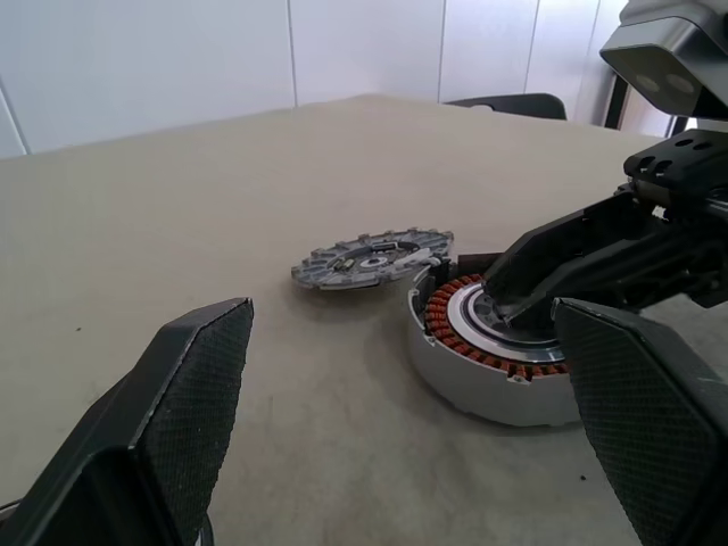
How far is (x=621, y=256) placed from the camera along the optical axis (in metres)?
0.164

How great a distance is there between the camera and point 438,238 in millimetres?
261

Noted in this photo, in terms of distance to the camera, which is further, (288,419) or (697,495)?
(288,419)

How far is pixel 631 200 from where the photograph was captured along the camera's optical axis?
189mm

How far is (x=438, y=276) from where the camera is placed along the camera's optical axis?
0.227 metres

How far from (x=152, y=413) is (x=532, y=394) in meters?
0.135

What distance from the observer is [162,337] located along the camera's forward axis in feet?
0.244

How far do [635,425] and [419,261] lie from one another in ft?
0.553

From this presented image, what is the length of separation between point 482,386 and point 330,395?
0.203 ft

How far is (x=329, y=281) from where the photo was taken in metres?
0.233

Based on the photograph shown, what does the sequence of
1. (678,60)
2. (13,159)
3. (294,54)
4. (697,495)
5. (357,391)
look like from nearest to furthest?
(697,495), (678,60), (357,391), (13,159), (294,54)

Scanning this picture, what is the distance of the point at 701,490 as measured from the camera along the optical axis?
58mm

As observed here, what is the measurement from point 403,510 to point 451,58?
948 mm

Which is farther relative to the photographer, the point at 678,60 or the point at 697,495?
the point at 678,60

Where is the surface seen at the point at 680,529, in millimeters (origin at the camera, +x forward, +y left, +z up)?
(62, -45, -36)

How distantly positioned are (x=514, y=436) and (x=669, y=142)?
0.436 feet

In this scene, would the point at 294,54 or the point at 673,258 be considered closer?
the point at 673,258

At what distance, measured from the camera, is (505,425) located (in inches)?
6.71

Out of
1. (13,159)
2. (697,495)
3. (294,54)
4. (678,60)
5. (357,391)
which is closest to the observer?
(697,495)

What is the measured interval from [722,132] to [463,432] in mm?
148

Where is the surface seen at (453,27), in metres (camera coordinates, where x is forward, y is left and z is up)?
(0.889, -0.179, 0.502)

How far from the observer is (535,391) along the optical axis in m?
0.158

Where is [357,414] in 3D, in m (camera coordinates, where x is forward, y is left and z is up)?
(0.176, 0.003, -0.055)
